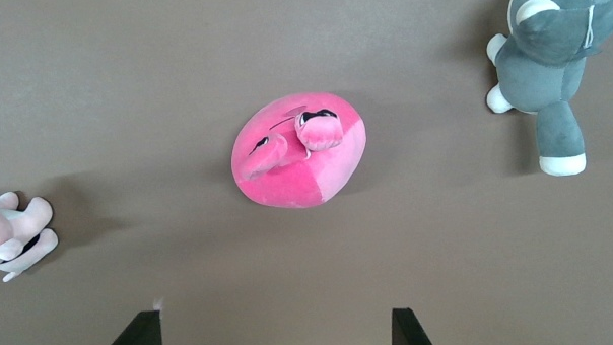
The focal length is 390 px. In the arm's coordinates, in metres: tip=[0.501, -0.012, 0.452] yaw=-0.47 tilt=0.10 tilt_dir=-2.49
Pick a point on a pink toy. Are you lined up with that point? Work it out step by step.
Pink toy: pixel (298, 149)
Spot straight below the gripper: (302, 170)
Error right in the picture ≈ -0.003 m
Error up in the picture ≈ 0.026 m
Picture right, in the arm's axes = (cos(yaw), sin(yaw)) = (cos(-0.47), sin(-0.47)) = (0.892, -0.453)
Picture up, in the arm's axes = (-sin(yaw), cos(yaw)) = (0.453, 0.892)
Move = error right × picture right + error up × picture up = -0.003 × (0.892, -0.453) + 0.026 × (0.453, 0.892) = (0.009, 0.025) m
Target = tip + move = (0.501, -0.012) + (0.009, 0.025) = (0.510, 0.013) m
Length of the move = √(0.009² + 0.025²) = 0.027 m
Lined up (within 0.02 m)? 0.027 ≥ 0.02, so no
